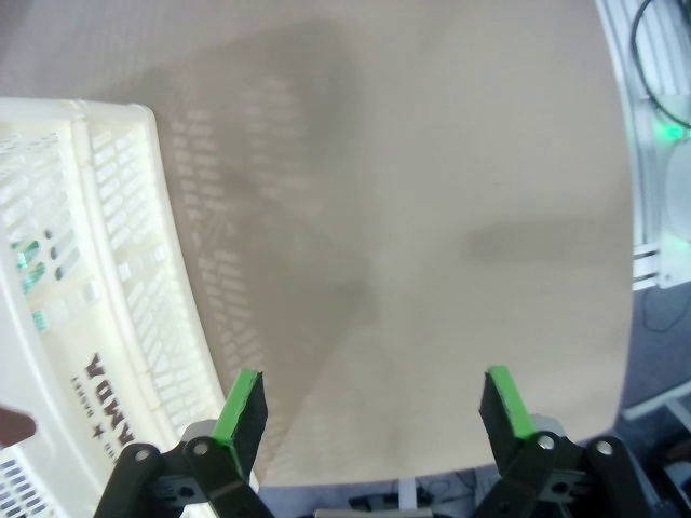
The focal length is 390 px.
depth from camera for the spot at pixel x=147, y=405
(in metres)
Looks like 0.217 m.
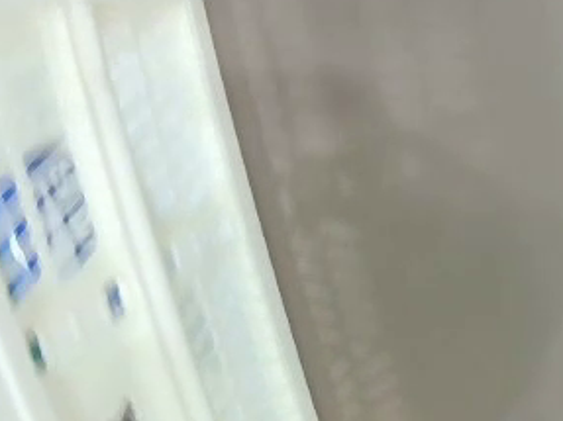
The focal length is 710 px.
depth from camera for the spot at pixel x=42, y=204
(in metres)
Looks like 0.212 m.
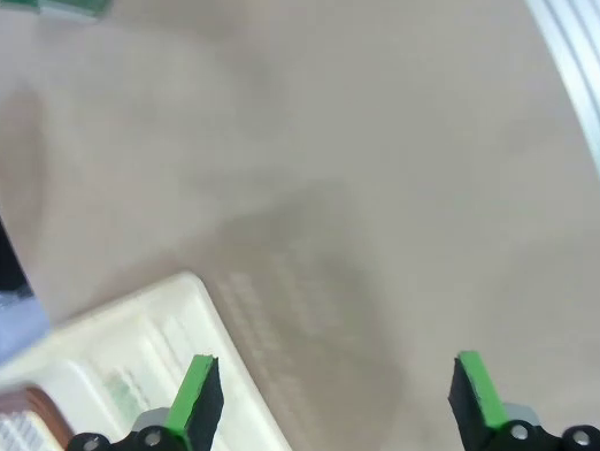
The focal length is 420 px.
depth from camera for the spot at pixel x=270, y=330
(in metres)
Looks like 0.367 m.
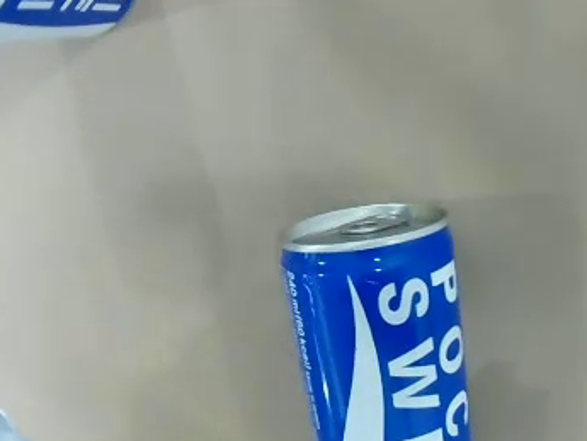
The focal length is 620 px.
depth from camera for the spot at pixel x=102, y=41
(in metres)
Looks like 0.225 m.
